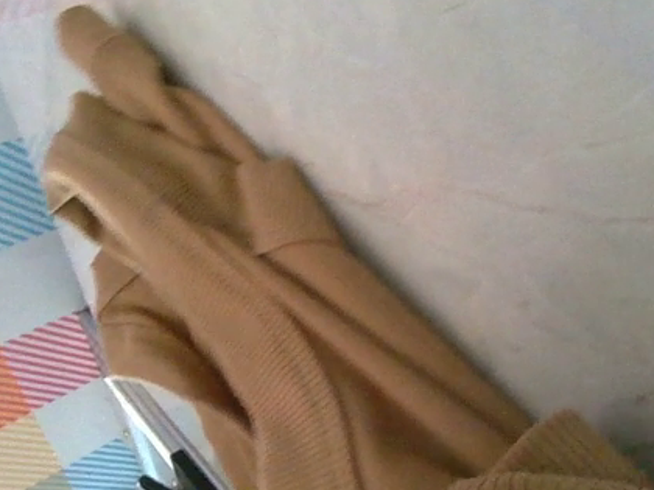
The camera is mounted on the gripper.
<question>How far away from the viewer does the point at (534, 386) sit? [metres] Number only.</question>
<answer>0.117</answer>
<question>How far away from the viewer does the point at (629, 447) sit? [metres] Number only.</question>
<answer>0.103</answer>
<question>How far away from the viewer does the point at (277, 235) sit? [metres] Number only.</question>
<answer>0.152</answer>
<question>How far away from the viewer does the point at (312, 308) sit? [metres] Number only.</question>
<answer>0.145</answer>
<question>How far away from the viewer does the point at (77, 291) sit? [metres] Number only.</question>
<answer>0.601</answer>
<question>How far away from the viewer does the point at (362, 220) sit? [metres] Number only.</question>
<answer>0.144</answer>
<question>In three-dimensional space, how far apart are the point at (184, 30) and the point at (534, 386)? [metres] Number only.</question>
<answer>0.135</answer>
